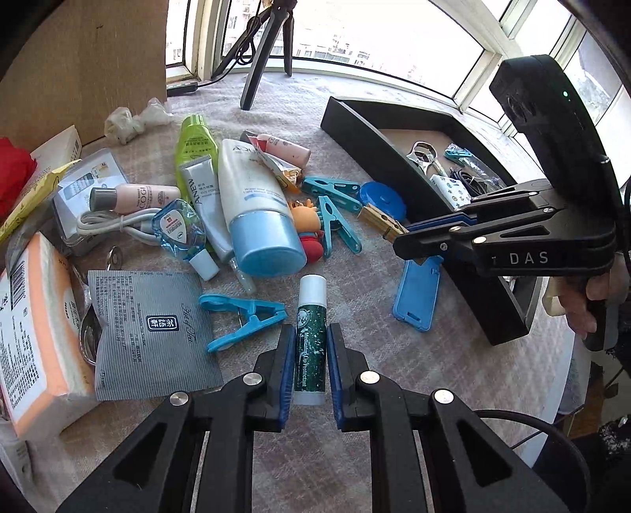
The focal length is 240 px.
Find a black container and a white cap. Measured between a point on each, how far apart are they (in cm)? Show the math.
Black container: pixel (378, 166), depth ≈ 22.7 cm
White cap: pixel (313, 291), depth ≈ 12.7 cm
Gap in the image plane ≈ 13.4 cm
Depth gap = 22.7 − 12.7 = 10.0 cm
Distance = √(gap in the image plane² + depth gap²) = √(13.4² + 10.0²) = 16.7 cm
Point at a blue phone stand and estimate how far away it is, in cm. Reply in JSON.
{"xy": [417, 296], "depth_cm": 18.1}
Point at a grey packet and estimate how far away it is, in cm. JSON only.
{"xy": [145, 327], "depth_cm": 9.8}
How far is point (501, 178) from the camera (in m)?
0.354
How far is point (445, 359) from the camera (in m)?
0.166
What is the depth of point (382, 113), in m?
0.285
